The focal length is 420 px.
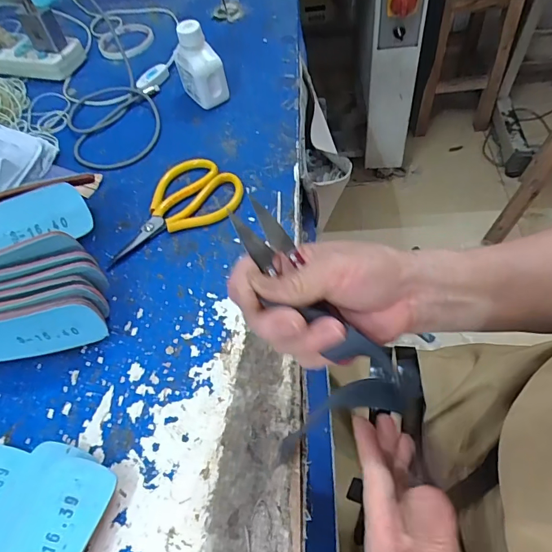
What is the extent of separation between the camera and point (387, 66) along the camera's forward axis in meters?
1.065

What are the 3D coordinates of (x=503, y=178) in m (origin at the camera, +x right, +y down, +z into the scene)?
(0.714, -0.305, 1.304)

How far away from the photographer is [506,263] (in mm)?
284

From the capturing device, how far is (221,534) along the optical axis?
302 mm

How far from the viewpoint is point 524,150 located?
1.292 meters

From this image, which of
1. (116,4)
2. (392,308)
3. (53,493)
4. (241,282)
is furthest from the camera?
(116,4)

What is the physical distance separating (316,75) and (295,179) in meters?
1.117

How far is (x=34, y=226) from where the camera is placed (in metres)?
0.408

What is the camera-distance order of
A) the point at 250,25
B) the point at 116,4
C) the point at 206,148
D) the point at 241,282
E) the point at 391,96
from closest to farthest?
1. the point at 241,282
2. the point at 206,148
3. the point at 250,25
4. the point at 116,4
5. the point at 391,96

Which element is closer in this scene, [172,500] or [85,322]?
[172,500]

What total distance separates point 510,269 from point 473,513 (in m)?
0.225

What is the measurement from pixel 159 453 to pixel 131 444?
0.026 metres

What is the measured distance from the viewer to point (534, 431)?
180mm

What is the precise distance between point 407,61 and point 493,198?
49.5cm

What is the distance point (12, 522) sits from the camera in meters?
0.297

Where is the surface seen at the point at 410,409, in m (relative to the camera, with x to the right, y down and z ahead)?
(0.148, 0.146, 0.453)

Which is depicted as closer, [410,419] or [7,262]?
[7,262]

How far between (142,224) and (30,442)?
0.236 metres

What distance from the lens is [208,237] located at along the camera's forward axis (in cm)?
45.6

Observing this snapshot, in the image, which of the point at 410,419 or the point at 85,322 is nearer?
the point at 85,322

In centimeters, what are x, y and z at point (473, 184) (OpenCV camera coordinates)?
(62.6, -29.0, 131.8)

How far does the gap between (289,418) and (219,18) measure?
64.6 centimetres

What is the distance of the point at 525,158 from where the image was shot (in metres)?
1.268
